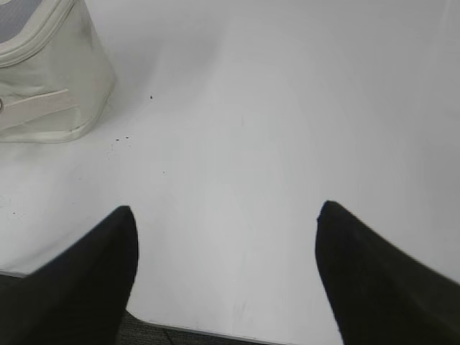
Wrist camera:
The arm's lateral step to align the jaws with the bag at [58, 75] is 15.7 cm to the left.
